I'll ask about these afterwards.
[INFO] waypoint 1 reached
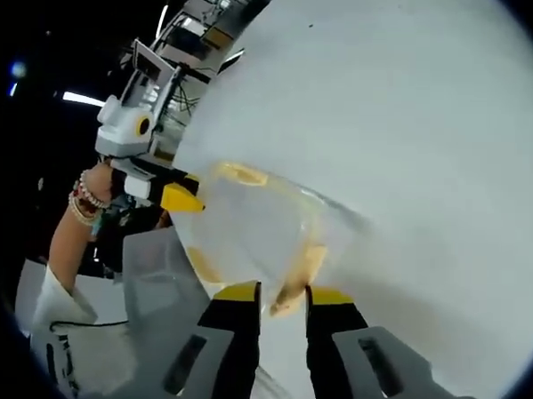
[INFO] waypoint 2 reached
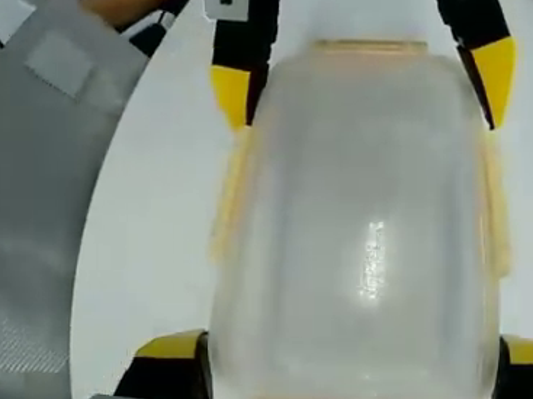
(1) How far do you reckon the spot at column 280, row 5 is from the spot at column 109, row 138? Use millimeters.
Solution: 247 millimetres
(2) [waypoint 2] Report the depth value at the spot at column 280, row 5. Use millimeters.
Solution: 311 millimetres
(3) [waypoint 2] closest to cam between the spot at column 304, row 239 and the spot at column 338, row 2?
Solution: the spot at column 304, row 239
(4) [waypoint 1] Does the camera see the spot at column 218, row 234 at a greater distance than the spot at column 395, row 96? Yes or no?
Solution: yes
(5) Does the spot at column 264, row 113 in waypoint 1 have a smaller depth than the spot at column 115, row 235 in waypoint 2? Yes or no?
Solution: no
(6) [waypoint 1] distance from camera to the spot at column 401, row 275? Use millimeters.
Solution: 117 millimetres
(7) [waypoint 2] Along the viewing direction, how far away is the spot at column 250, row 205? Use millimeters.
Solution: 192 millimetres
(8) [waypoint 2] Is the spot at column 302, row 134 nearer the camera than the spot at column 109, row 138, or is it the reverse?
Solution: the spot at column 302, row 134
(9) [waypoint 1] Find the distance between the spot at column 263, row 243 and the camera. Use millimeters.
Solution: 236 millimetres
